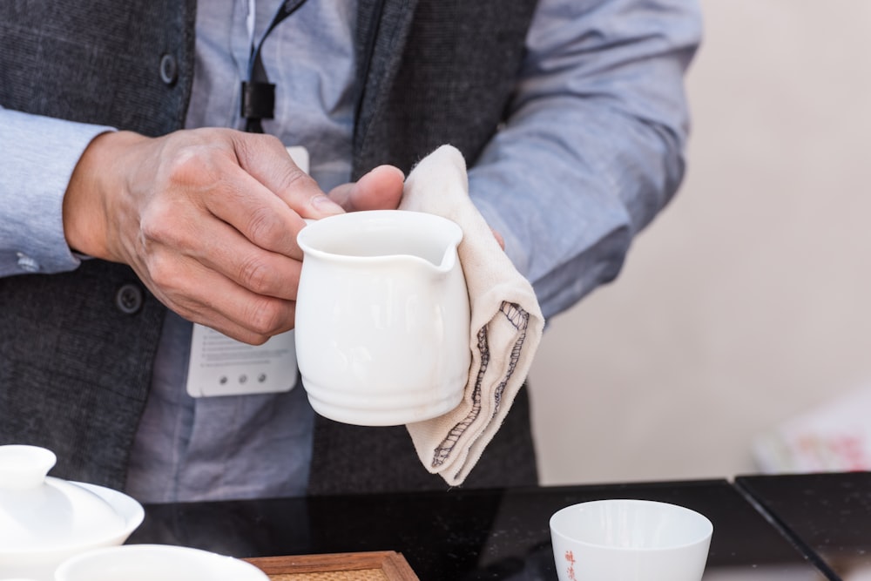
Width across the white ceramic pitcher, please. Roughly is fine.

0.09 metres

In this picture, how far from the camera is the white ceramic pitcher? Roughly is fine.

0.60 metres

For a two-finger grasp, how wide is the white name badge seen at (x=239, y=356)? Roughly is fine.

0.06 metres

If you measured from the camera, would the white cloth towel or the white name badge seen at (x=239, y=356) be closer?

The white cloth towel

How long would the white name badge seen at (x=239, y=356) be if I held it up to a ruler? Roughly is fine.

0.14 metres

